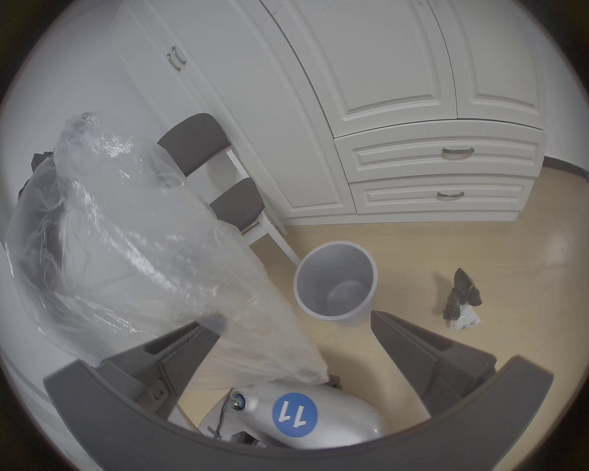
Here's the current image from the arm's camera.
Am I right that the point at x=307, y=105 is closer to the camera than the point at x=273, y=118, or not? Yes
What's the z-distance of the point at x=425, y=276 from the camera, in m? 0.473 metres
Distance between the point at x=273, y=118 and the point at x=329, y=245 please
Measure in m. 0.483 metres
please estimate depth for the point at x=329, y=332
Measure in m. 0.522 metres
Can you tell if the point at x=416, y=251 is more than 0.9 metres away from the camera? No
